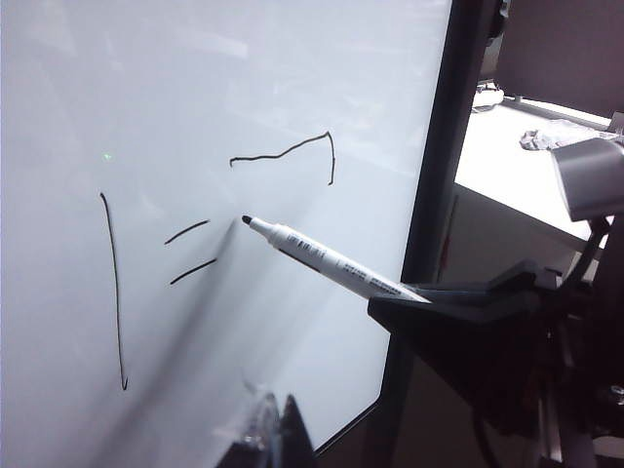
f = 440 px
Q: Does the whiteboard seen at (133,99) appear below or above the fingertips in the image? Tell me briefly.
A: In the image, the whiteboard seen at (133,99) is above the fingertips.
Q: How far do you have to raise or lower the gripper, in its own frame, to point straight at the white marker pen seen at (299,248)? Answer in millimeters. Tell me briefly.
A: Shift 48 millimeters down.
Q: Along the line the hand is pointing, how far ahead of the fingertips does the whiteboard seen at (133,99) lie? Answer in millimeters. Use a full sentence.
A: Projected onto the approach axis, the distance from the fingertips to the whiteboard seen at (133,99) comes to 138 millimeters.
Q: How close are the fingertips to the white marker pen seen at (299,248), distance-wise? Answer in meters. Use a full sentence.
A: The white marker pen seen at (299,248) lies roughly 0.157 meters from the fingertips.
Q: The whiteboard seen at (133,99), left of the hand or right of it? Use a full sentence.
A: From the hand's current position, the whiteboard seen at (133,99) is to the left.
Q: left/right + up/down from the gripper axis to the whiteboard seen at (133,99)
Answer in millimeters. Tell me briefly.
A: It's 76 millimeters left and 36 millimeters up.
